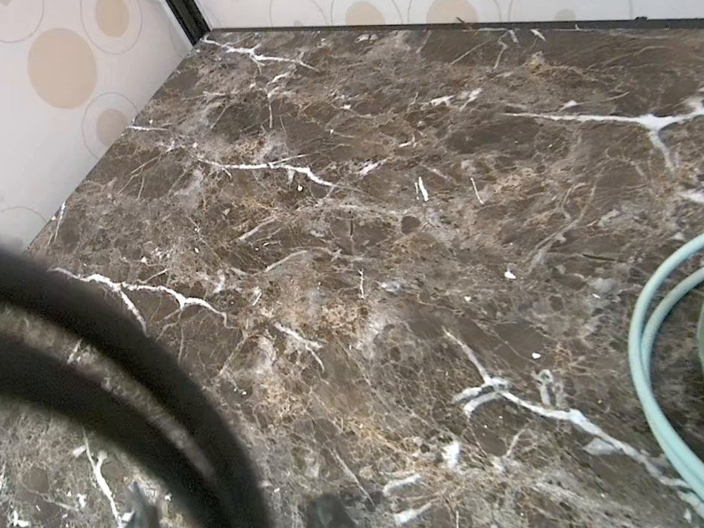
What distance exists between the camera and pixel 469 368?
350 millimetres

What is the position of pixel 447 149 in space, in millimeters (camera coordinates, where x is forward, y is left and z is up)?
(455, -77, 94)

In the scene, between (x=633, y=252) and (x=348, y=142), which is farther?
(x=348, y=142)

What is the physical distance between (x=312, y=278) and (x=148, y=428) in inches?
13.84

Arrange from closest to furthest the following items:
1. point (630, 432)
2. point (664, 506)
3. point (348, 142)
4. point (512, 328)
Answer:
point (664, 506)
point (630, 432)
point (512, 328)
point (348, 142)

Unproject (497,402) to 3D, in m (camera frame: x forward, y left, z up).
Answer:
(0.334, -0.083, -0.078)

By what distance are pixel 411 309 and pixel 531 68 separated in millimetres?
239

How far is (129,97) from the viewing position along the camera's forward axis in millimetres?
738

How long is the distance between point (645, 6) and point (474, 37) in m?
0.13

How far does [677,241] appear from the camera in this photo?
14.13 inches

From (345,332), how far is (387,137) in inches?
7.59

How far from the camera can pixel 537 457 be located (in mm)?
313

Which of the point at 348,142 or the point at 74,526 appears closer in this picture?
the point at 74,526

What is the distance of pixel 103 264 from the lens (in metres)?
0.53

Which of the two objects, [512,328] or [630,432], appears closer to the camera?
[630,432]

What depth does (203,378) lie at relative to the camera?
40.3 cm

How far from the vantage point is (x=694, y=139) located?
392 mm

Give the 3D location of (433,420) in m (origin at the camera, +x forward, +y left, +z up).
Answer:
(0.339, -0.047, -0.091)

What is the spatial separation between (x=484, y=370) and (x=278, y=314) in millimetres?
160

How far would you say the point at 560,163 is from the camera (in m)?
0.41

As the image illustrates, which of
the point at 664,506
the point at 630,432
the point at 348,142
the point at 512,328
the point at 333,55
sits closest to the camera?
the point at 664,506

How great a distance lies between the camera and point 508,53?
1.624 ft

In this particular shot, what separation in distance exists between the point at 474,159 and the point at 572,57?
0.396ft
